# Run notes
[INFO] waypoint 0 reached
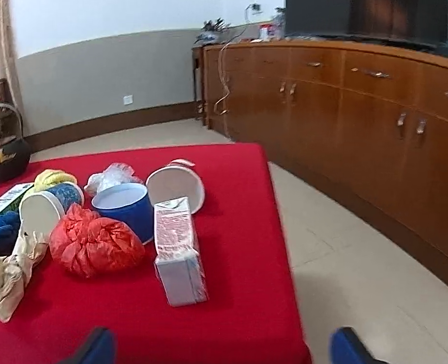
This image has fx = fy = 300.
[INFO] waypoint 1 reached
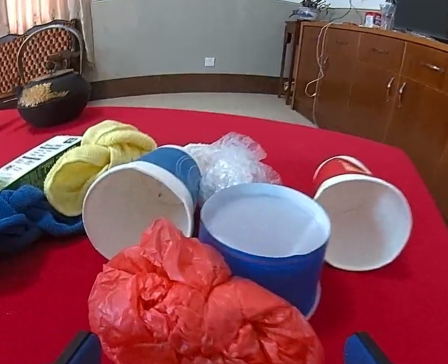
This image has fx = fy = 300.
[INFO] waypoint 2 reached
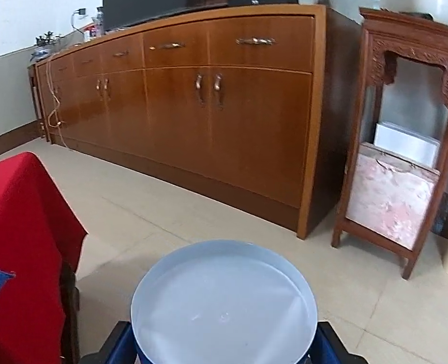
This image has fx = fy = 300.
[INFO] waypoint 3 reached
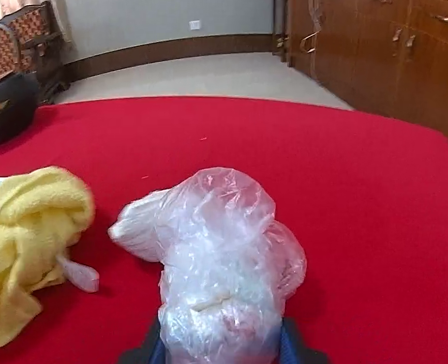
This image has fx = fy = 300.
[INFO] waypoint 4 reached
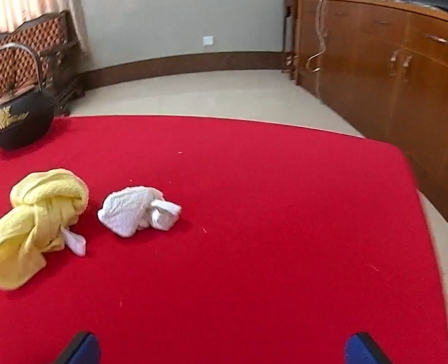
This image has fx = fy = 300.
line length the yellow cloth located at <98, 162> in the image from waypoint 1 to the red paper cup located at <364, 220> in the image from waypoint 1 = 20.8cm
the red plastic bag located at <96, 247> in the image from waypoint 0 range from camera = 26.6cm
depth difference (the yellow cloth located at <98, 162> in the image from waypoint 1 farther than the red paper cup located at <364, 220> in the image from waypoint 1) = 6.0cm
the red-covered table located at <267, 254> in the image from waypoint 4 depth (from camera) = 21.6cm
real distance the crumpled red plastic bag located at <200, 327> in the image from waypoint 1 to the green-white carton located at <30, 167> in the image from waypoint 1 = 24.1cm
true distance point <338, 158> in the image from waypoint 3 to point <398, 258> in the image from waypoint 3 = 11.1cm
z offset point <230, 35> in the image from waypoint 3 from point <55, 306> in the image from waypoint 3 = 226.3cm
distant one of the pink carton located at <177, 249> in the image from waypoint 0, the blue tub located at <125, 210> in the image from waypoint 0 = the blue tub
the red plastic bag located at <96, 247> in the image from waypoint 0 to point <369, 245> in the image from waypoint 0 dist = 107.7cm
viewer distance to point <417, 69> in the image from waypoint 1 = 104.3cm
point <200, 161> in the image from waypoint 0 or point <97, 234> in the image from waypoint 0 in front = point <97, 234> in the image from waypoint 0
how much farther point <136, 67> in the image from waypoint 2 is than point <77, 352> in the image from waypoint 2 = 73.3cm
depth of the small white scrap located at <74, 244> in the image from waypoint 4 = 22.0cm
